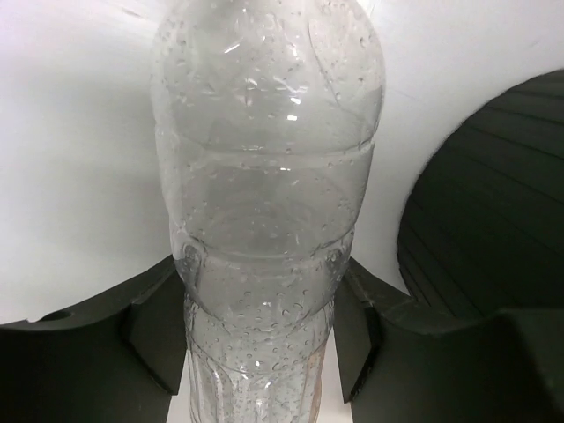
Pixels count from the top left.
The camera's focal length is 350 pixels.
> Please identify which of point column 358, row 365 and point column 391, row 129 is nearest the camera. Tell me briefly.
The closer one is point column 358, row 365.
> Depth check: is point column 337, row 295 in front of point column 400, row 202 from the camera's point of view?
Yes.
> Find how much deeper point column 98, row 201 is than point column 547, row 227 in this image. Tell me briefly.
About 2.2 in further away.
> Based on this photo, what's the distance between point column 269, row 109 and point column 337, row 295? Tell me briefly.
Close to 3.3 in.
